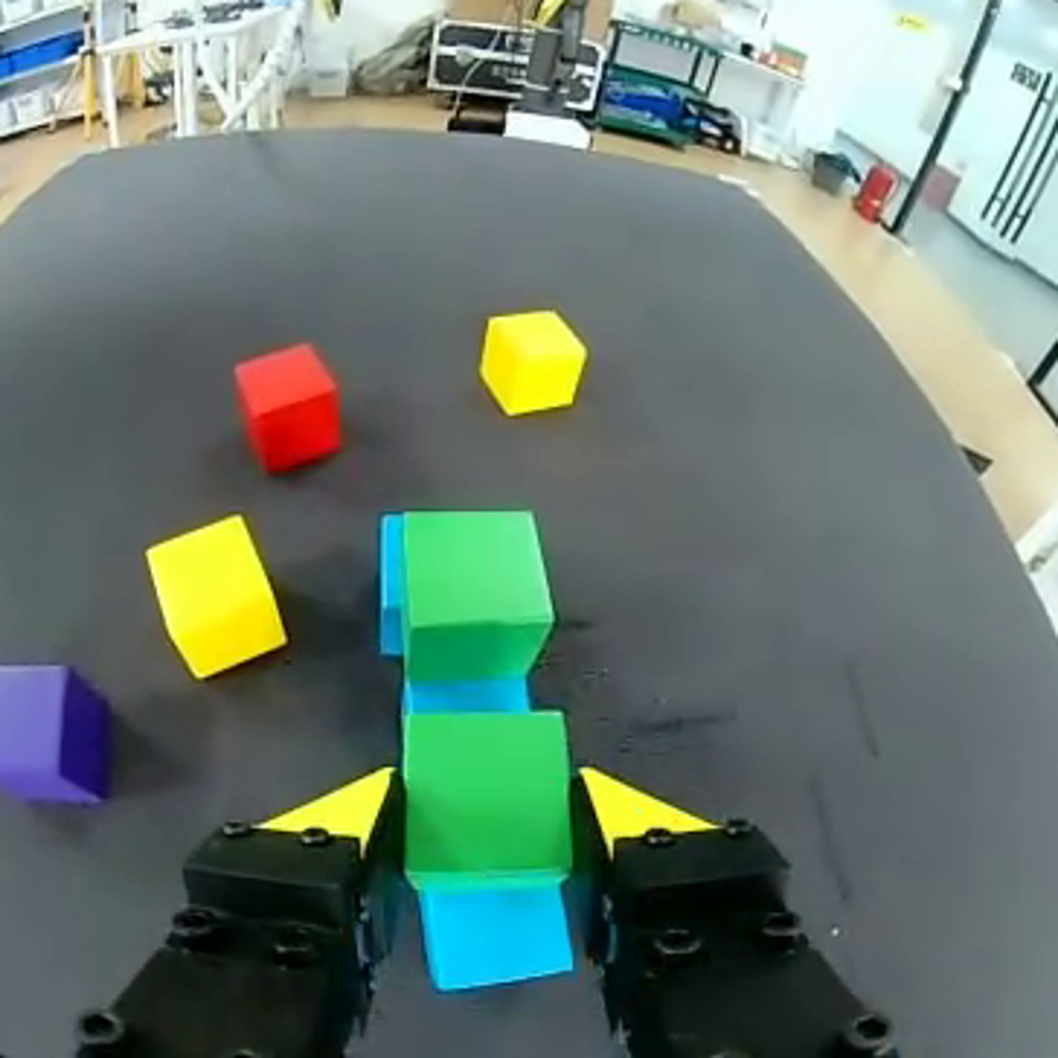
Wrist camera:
Switching this landscape shot to portrait by rotating it 90 degrees to the left, is the purple cube at <42, 728> below or above the green cube at <475, 617>?
Below.
Quick one: tapping the yellow cube at <216, 597> to move it farther from the purple cube at <42, 728>. right or left side, as seen in the image?
Left.
Suppose a cable pulls the green cube at <475, 617> and the red cube at <289, 388> toward the lens at the same speed. Does the green cube at <475, 617> arrive first?
Yes.
After rotating the photo 90 degrees clockwise, is the red cube at <289, 388> higher or lower than the green cube at <475, 617>?
Higher.
Once the photo is flipped top to bottom, which side of the frame holds the yellow cube at <216, 597>, left or right?
Left.
